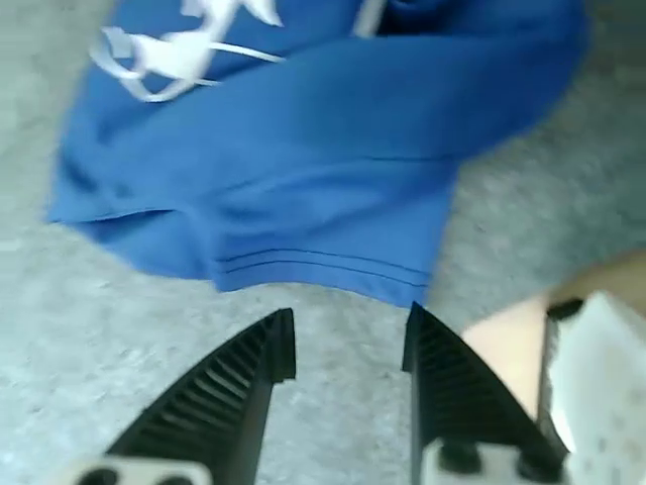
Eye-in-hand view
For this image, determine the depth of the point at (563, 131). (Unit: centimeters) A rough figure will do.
17 centimetres.
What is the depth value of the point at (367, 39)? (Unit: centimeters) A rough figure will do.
17 centimetres.
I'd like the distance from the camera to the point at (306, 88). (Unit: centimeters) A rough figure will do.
18 centimetres.
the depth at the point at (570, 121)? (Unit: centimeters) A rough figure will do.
17 centimetres.
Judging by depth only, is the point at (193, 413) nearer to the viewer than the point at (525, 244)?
Yes.
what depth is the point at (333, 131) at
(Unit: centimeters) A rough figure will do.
18 centimetres.
